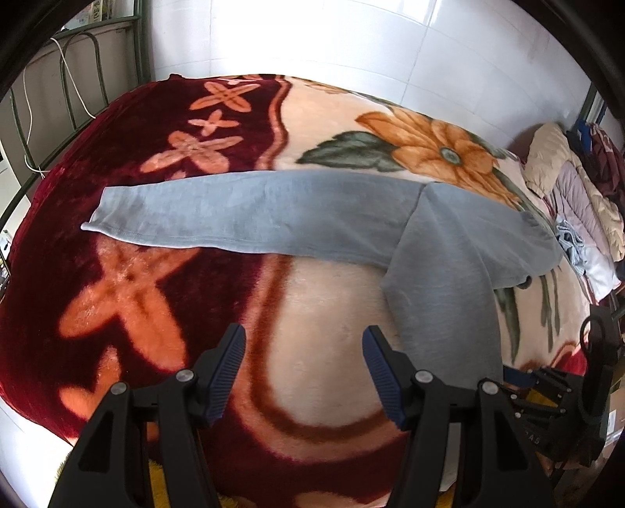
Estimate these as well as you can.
Point to the floral blanket.
=> (x=328, y=313)
